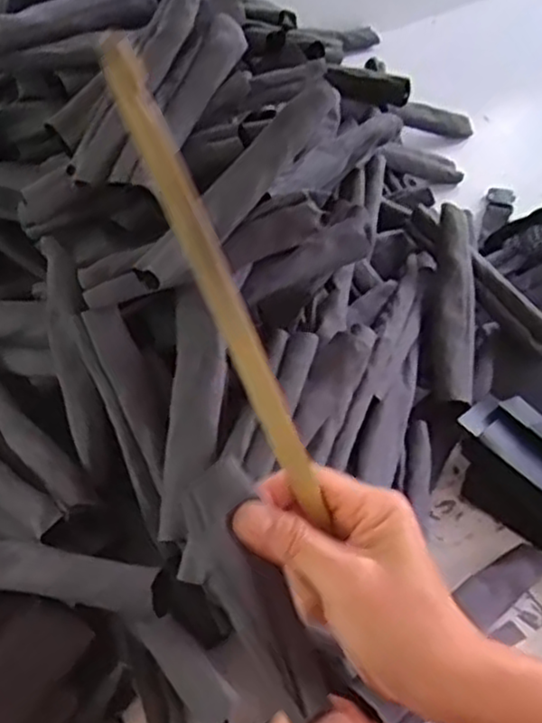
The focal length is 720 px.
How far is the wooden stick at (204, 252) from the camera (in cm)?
30.9
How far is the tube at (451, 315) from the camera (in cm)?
62.2
